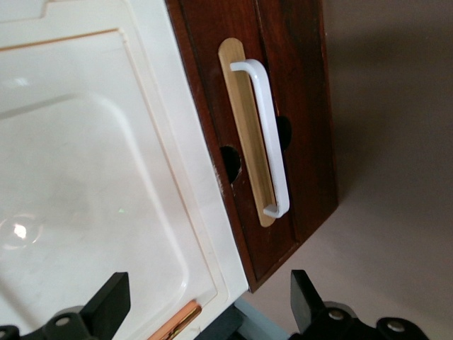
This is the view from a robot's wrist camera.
How far off is the pale wood strip seen at (245, 127) from the hand's fingertips? -> 15.0 centimeters
How far off is the copper-brown bar seen at (176, 322) from the hand's fingertips? -> 14.4 centimeters
How far off is the white loop handle seen at (265, 134) from the hand's fingertips? -> 13.9 centimeters
